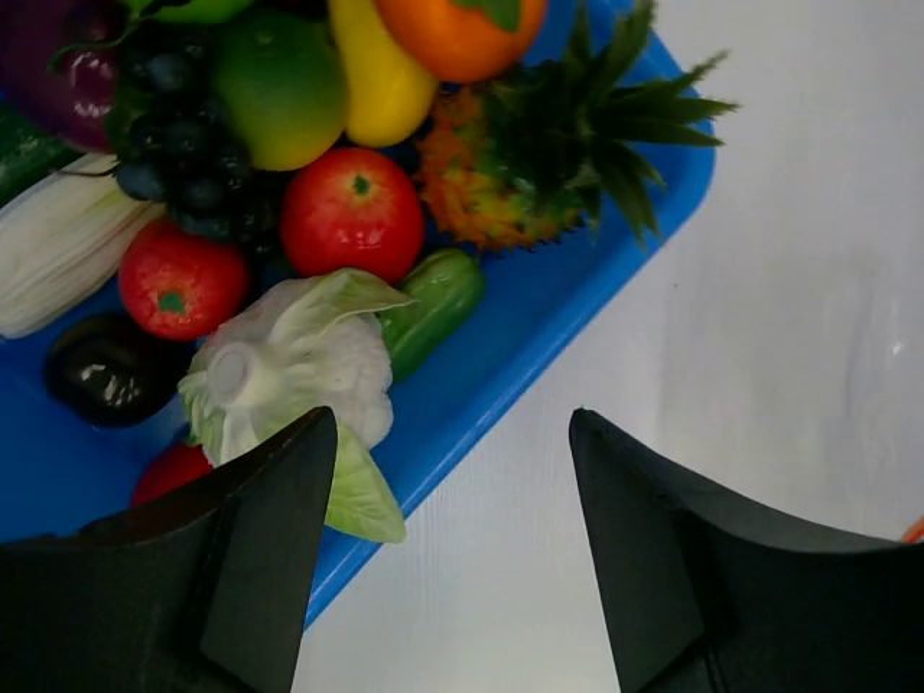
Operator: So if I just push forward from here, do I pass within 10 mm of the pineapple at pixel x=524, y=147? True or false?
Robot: False
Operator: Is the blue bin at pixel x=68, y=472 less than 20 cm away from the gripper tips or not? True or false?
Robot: False
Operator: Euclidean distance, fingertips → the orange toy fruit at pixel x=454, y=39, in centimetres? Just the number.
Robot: 17.8
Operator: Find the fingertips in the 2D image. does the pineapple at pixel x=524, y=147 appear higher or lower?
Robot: Higher
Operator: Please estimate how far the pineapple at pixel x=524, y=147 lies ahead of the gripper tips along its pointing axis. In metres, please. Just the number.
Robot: 0.159
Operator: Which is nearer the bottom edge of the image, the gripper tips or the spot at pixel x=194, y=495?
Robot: The spot at pixel x=194, y=495
